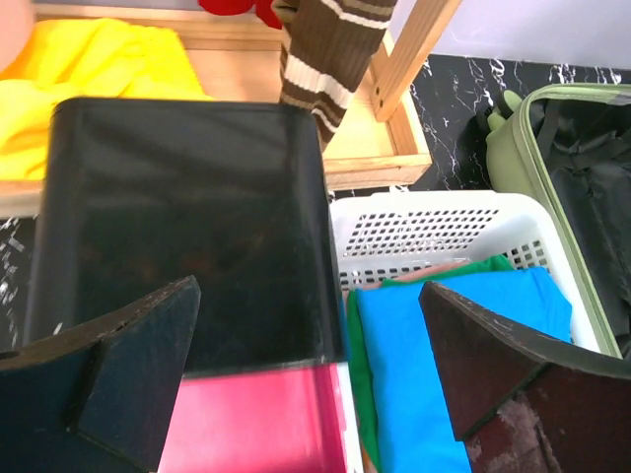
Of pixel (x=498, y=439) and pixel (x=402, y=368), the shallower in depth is pixel (x=498, y=439).
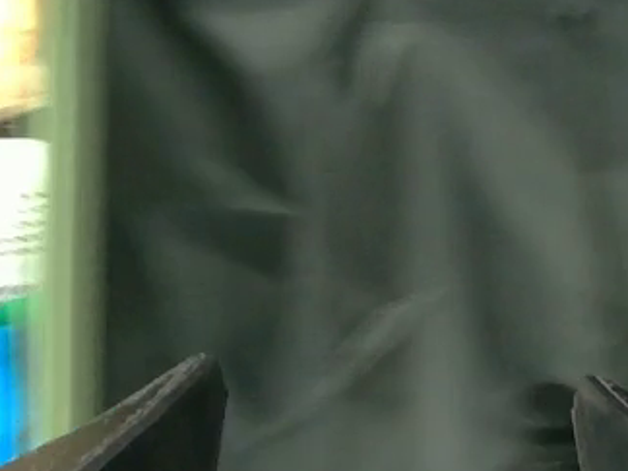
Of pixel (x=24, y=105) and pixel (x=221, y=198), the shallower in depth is pixel (x=221, y=198).
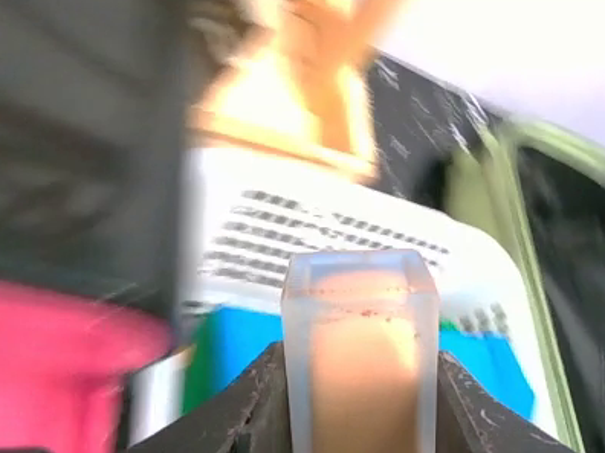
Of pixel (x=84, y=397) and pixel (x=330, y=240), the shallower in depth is pixel (x=84, y=397).
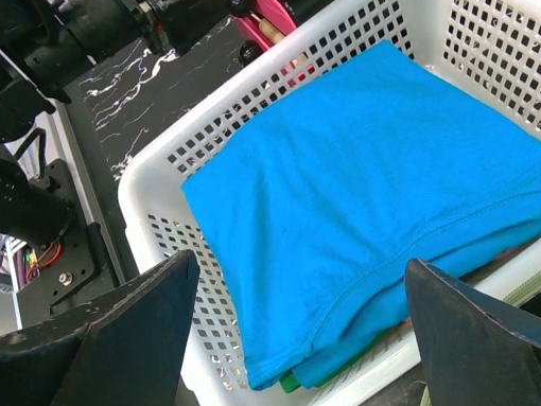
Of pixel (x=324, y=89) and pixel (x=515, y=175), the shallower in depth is pixel (x=515, y=175).
